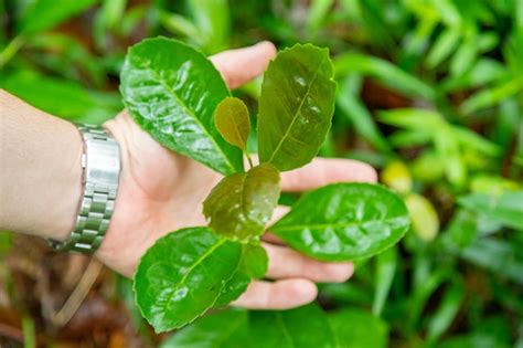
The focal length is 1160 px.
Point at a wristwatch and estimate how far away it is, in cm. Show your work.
Location: (94, 190)
Edge pixels: (84, 253), (105, 130)
Size in the image = √((105 - 84)² + (253 - 130)²) = 125 px
Real size ≈ 7.6 cm
Depth = focal length × real size / size in the image = 1160 × 7.6 / 125 = 70.5 cm
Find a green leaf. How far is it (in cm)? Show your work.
Location: (344, 222)
Edge pixels: (270, 230), (407, 214)
Size in the image = √((407 - 270)² + (230 - 214)²) = 138 px
Real size ≈ 8.3 cm
Depth = focal length × real size / size in the image = 1160 × 8.3 / 138 = 69.8 cm
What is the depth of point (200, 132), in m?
0.660
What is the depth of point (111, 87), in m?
1.038
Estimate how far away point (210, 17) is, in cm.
92.8
